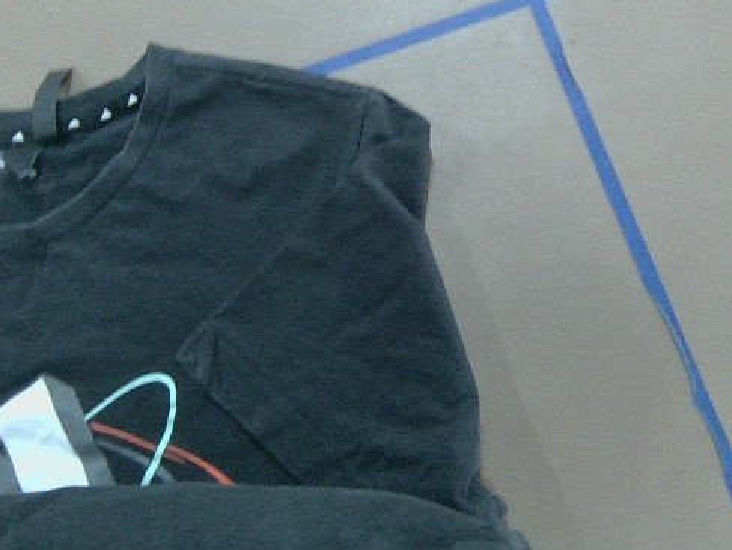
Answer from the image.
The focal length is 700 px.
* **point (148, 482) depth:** 38.0 cm
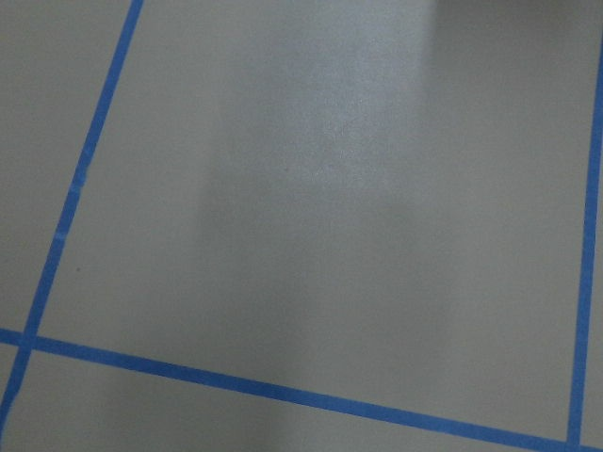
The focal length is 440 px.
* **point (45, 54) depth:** 35.8 cm
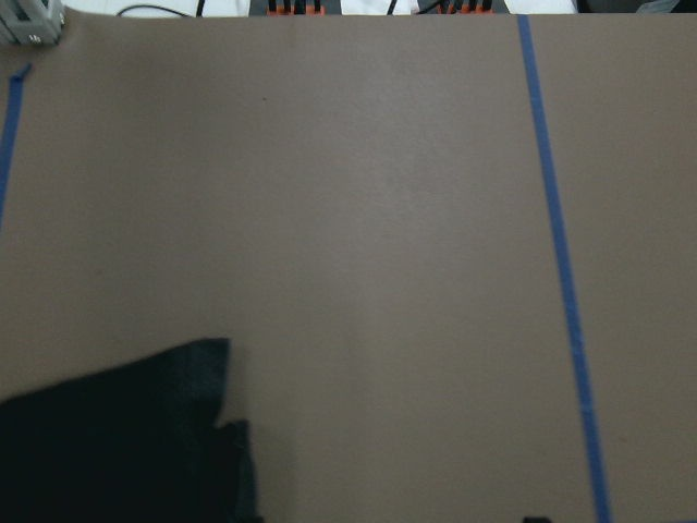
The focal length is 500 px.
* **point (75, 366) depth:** 32.5 cm
